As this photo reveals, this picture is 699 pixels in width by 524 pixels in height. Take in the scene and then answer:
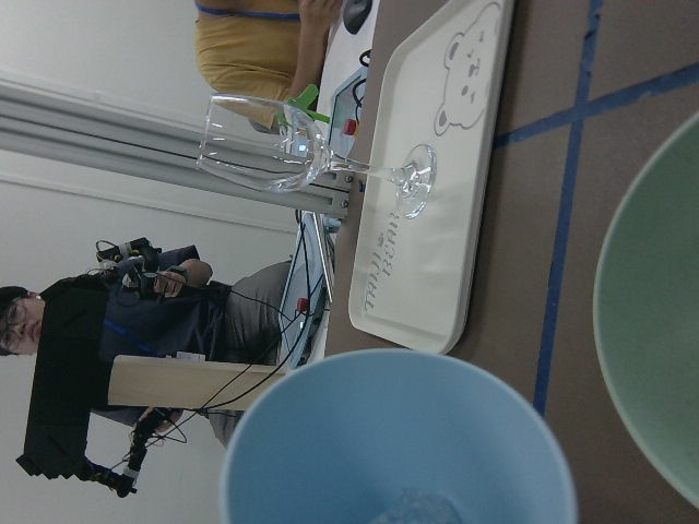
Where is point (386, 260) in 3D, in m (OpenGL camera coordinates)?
(0.037, 0.005, -0.519)

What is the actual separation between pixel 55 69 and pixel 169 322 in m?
1.391

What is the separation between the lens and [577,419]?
26.3cm

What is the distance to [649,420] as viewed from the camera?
0.562 ft

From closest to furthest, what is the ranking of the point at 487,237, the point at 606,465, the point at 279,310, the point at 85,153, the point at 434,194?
the point at 606,465, the point at 487,237, the point at 434,194, the point at 85,153, the point at 279,310

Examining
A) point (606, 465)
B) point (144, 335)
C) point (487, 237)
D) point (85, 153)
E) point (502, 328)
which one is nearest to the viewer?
point (606, 465)

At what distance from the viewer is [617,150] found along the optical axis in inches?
10.40

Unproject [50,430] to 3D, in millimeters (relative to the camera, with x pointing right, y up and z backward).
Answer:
(-642, -356, -1085)

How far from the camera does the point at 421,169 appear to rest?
0.468m

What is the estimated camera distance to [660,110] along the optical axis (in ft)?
0.799

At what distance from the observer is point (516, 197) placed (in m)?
0.337

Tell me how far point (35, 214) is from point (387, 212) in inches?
84.57

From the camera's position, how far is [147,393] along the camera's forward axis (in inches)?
45.84

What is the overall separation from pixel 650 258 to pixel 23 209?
2479 millimetres

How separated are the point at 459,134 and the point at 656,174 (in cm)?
25.0

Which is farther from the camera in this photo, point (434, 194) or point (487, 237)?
point (434, 194)

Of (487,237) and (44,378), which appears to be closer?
(487,237)

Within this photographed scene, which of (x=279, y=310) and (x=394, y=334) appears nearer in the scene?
(x=394, y=334)

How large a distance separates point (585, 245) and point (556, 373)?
7.3 centimetres

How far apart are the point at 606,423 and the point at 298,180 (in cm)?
28.9

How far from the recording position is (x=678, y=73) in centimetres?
23.7

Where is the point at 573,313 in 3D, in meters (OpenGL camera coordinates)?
(0.121, -0.027, -0.276)

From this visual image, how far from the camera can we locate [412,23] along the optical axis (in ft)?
1.822
